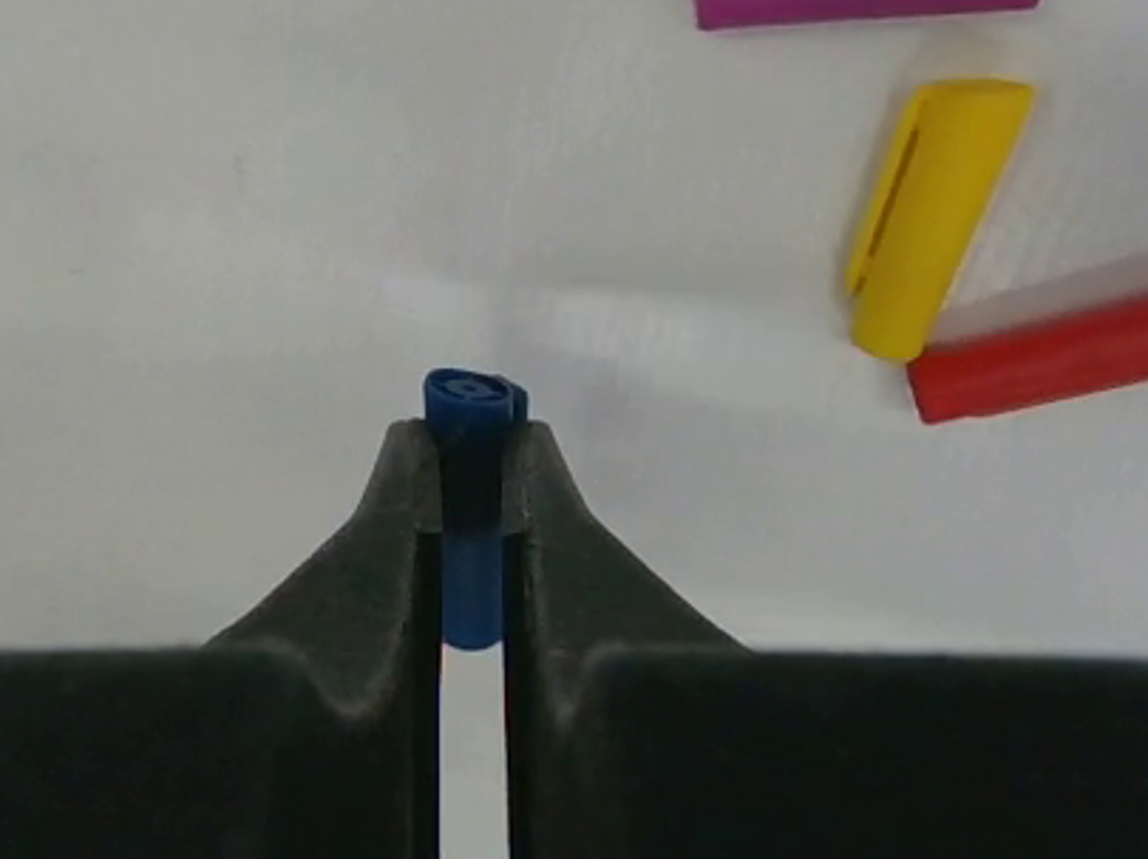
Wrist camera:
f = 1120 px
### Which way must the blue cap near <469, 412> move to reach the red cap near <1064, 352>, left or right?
right

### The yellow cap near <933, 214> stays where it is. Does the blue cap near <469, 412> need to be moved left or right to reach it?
right

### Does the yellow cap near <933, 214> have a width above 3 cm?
no

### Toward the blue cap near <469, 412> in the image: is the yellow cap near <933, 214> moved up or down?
down

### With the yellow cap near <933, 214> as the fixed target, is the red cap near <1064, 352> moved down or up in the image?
up

